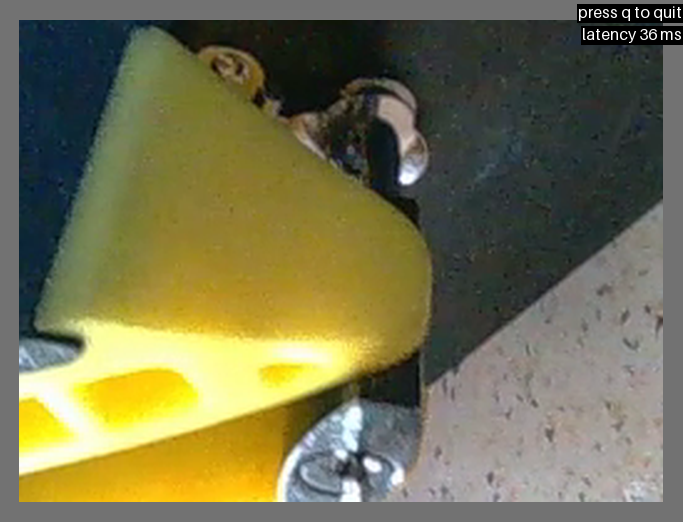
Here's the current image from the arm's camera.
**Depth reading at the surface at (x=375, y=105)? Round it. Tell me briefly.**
The depth of the surface at (x=375, y=105) is 13 centimetres.

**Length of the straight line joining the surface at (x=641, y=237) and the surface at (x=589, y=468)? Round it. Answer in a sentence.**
The straight-line distance between the surface at (x=641, y=237) and the surface at (x=589, y=468) is 4 centimetres.

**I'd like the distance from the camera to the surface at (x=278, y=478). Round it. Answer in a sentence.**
The surface at (x=278, y=478) has a depth from the camera of 12 centimetres.

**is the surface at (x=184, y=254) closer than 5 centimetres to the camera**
no

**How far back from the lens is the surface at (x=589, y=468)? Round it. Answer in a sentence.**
In camera coordinates, the surface at (x=589, y=468) has a depth of 17 centimetres.

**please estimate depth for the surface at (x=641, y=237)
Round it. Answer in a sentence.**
In camera coordinates, the surface at (x=641, y=237) has a depth of 17 centimetres.

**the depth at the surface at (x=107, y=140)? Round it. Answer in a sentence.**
In this image, the depth of the surface at (x=107, y=140) is roughly 9 centimetres.

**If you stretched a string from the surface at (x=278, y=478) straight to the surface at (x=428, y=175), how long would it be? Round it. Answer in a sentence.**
The vector from the surface at (x=278, y=478) to the surface at (x=428, y=175) has a length of 6 centimetres.

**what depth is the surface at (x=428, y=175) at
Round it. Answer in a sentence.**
Looking through the camera, the surface at (x=428, y=175) is about 15 centimetres away.

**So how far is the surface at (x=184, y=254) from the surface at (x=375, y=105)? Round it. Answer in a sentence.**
From the surface at (x=184, y=254) to the surface at (x=375, y=105) it is 5 centimetres.

